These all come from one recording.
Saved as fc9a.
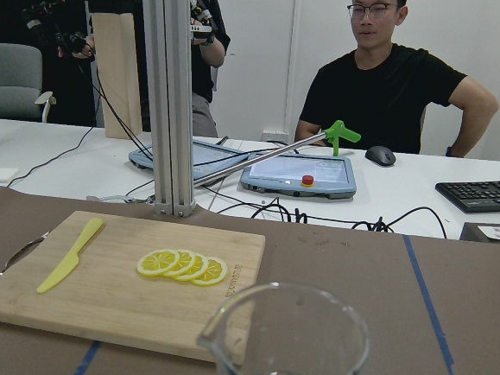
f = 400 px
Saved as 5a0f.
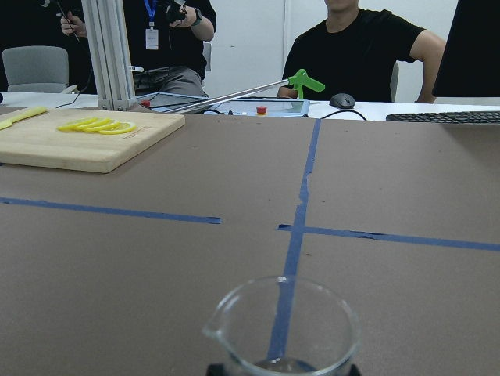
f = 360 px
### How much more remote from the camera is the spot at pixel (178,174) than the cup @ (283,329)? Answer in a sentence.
From the camera, the spot at pixel (178,174) is more distant than the cup @ (283,329) by 25.0 cm.

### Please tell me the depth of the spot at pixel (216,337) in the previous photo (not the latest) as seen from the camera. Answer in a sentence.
The range from the camera to the spot at pixel (216,337) in the previous photo (not the latest) is 16.1 cm.

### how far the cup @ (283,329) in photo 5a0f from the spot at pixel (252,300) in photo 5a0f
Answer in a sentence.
Going straight from the cup @ (283,329) in photo 5a0f to the spot at pixel (252,300) in photo 5a0f covers 2.1 cm.

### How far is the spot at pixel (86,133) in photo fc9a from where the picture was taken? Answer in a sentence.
Along the camera's viewing axis, the spot at pixel (86,133) in photo fc9a is 138.7 cm out.

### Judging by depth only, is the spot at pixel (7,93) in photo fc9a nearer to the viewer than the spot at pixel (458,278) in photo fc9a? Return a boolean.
False

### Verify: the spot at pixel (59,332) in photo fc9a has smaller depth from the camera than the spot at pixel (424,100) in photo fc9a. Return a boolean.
True

